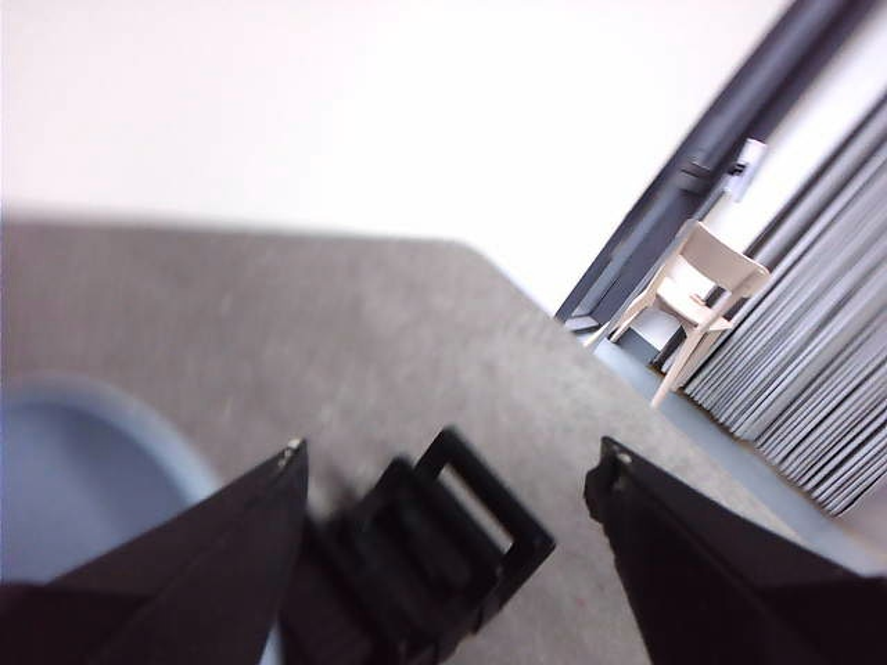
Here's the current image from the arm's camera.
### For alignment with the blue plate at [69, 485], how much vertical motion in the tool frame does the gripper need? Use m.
down: 0.058 metres

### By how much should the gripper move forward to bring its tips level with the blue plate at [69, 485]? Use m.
0.077 metres

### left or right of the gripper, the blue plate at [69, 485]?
left

